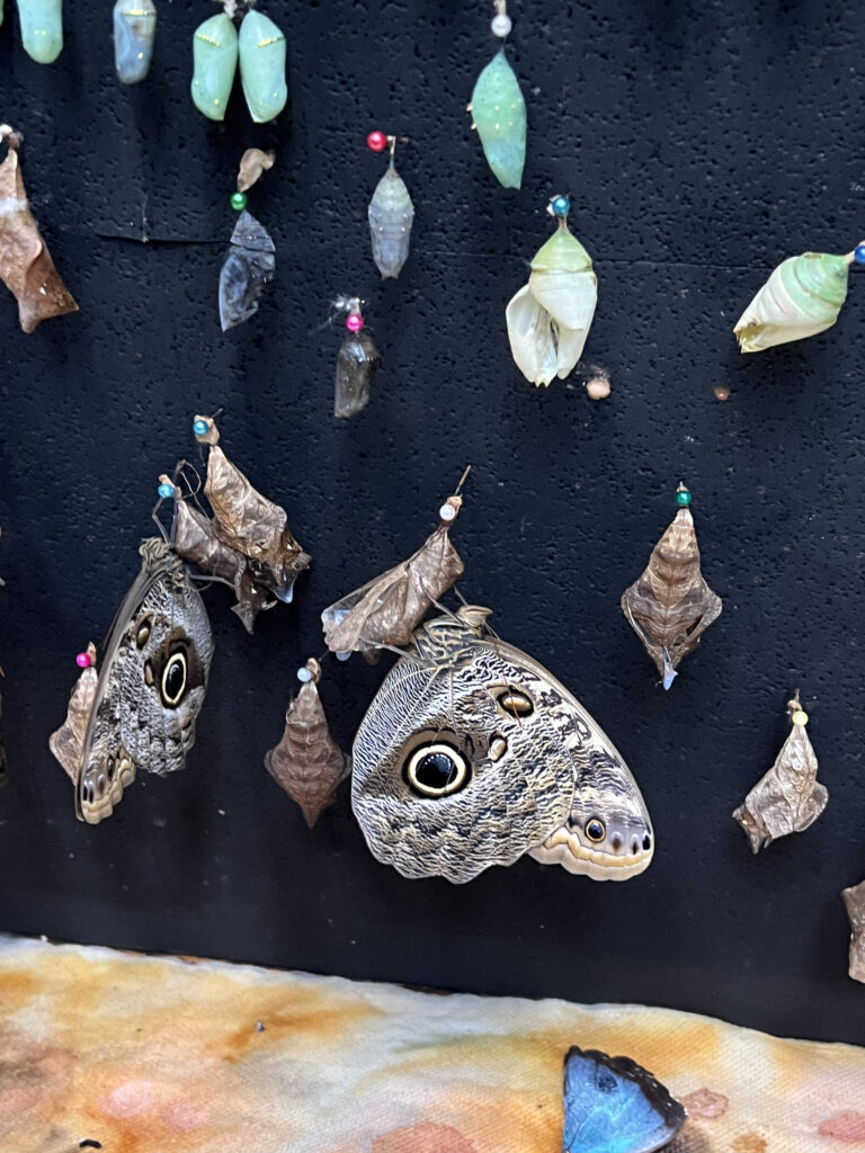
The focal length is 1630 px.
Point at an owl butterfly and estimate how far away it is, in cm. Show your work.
Position in the image: (490, 765)
Edges: (375, 700), (650, 857)
Span in pixels = √((650 − 375)² + (857 − 700)²) = 317 px
Real span ≈ 6.8 cm
Distance from the camera = focal length × real span ÷ span in pixels = 1630 × 6.8 ÷ 317 = 35.0 cm
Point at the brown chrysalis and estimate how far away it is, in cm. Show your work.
Position in the image: (238, 534)
Edges: (194, 421), (275, 604)
Span in pixels = √((275 − 194)² + (604 − 421)²) = 200 px
Real span ≈ 4.5 cm
Distance from the camera = focal length × real span ÷ span in pixels = 1630 × 4.5 ÷ 200 = 36.7 cm
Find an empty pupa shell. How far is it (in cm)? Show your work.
Position in the image: (553, 309)
Edges: (536, 384), (563, 220)
Span in pixels = √((563 − 536)² + (384 − 220)²) = 166 px
Real span ≈ 3.4 cm
Distance from the camera = focal length × real span ÷ span in pixels = 1630 × 3.4 ÷ 166 = 33.4 cm
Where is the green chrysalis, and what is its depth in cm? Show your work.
Position in the image: (500, 121)
Edges: (496, 53), (509, 187)
Span in pixels = √((509 − 496)² + (187 − 53)²) = 135 px
Real span ≈ 2.7 cm
Distance from the camera = focal length × real span ÷ span in pixels = 1630 × 2.7 ÷ 135 = 32.6 cm
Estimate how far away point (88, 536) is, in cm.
39.2
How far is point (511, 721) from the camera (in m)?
0.347
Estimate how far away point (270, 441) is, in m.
0.371
